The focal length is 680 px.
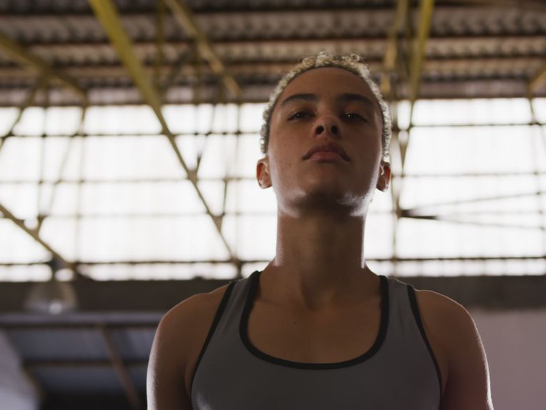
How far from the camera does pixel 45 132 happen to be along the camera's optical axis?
11570 millimetres

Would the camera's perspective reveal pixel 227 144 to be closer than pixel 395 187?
No

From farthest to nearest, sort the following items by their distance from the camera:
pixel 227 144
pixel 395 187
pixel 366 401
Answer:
pixel 227 144, pixel 395 187, pixel 366 401

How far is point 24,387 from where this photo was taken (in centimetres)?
1203

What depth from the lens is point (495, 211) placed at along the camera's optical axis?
404 inches

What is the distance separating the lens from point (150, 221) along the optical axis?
1105 cm

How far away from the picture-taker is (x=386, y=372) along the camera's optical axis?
1.20 metres

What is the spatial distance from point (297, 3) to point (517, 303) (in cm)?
536

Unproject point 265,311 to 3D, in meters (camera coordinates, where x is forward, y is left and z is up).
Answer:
(1.39, 0.01, -0.22)

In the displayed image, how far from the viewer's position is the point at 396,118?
9548 mm

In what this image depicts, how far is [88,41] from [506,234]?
6.89m

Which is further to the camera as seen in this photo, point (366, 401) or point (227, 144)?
point (227, 144)

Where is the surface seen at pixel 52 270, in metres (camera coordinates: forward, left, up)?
(8.45, 2.67, -0.80)

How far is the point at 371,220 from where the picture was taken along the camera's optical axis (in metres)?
10.6

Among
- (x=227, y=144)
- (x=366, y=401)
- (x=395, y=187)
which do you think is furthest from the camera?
(x=227, y=144)

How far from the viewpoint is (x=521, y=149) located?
10627 mm

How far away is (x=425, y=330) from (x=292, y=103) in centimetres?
57

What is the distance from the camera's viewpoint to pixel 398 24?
27.2 feet

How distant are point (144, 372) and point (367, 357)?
10.9 m

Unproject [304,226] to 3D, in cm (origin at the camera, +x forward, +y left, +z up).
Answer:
(144, -7, -5)

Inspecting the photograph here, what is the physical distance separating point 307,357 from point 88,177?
10573 millimetres

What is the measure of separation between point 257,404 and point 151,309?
31.2 ft

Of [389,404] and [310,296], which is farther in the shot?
[310,296]
